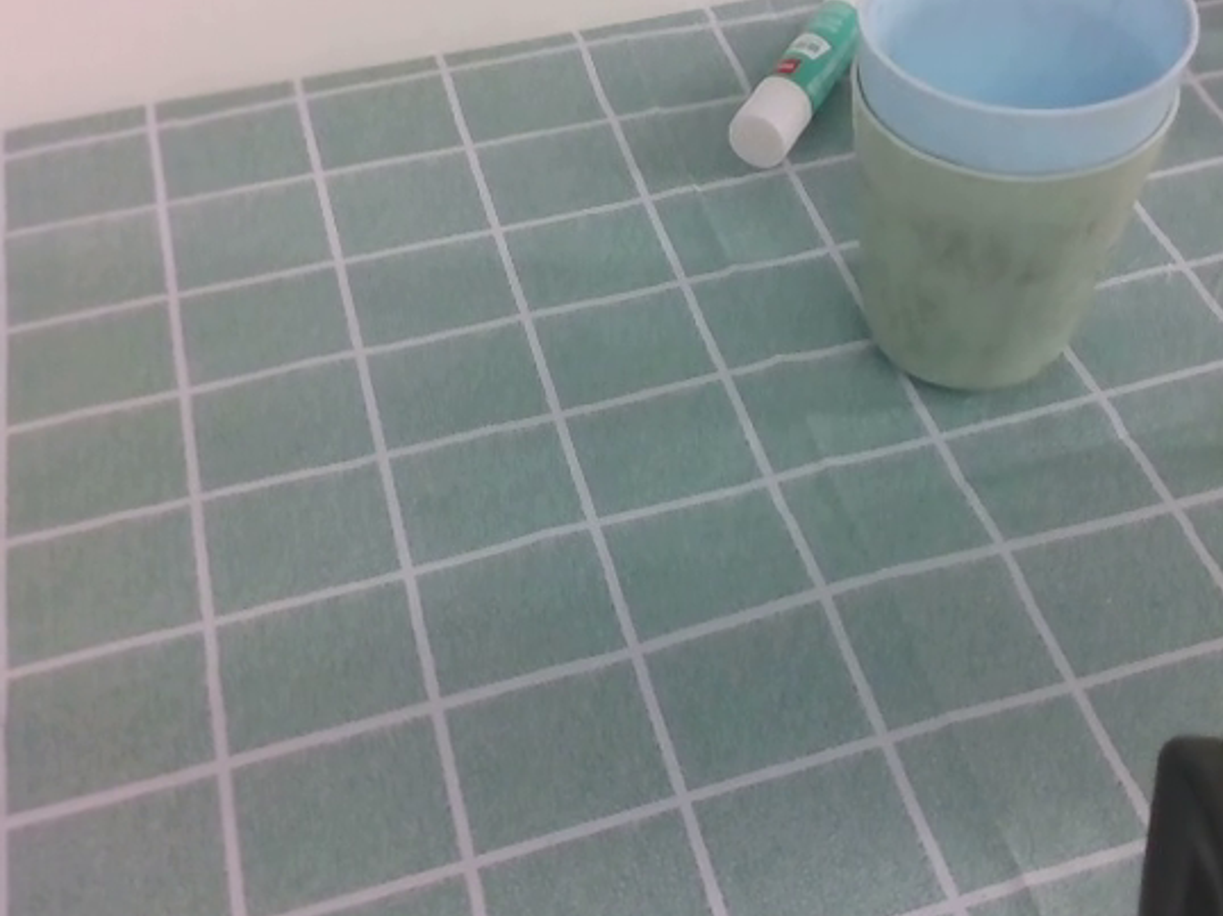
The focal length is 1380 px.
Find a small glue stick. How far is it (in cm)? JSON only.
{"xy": [776, 114], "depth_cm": 44.5}
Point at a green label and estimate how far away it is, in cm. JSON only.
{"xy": [821, 53], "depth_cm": 46.6}
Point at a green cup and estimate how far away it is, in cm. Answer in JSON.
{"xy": [983, 262], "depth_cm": 33.8}
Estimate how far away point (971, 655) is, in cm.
33.4
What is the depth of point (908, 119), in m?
0.32
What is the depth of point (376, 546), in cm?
35.6
